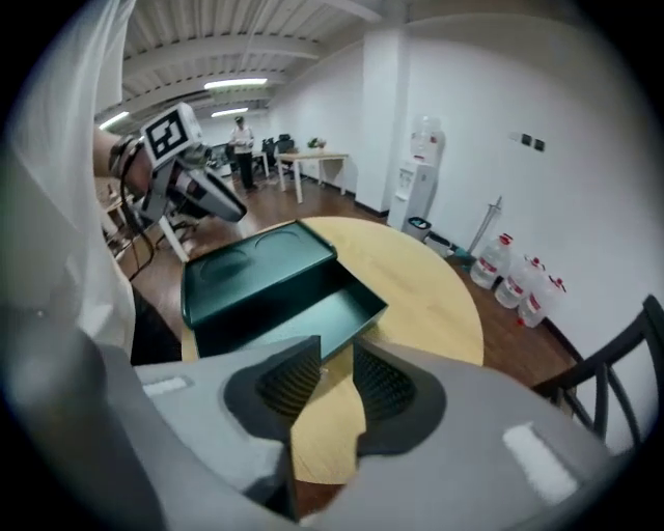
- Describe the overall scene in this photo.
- A gripper's jaws point toward a round wooden table with a dark green container on it, in a white-walled room with a dark wood floor. Another hand-held device with a square black-and-white marker is on the left, and a person stands in the background near some desks. A water dispenser and several large water bottles are along the wall on the right.
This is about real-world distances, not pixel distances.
- For the log: distance between point 430,269 and point 219,135?
- about 625.7 cm
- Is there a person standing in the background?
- Yes, near the desks.
- Can you tell how far point 442,226 is from the camera?
- about 149.0 cm
- How far apart, point to point, are the point at 300,317 and point 225,136?
- about 611.7 cm
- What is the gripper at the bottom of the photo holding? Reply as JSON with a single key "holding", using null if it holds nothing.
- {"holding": null}
